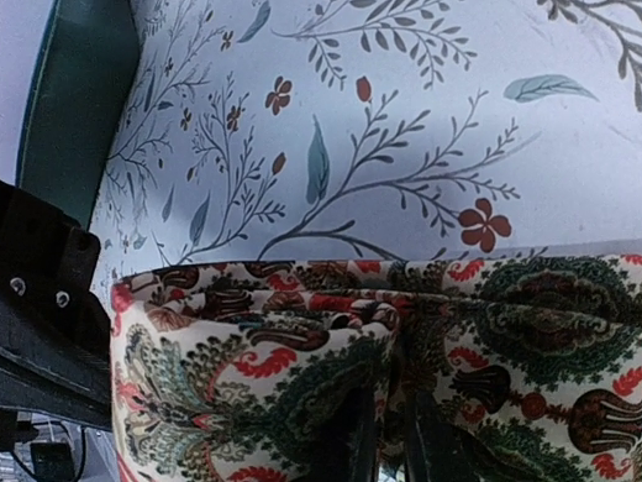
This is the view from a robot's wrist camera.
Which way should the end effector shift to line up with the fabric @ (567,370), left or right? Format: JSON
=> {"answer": "right"}
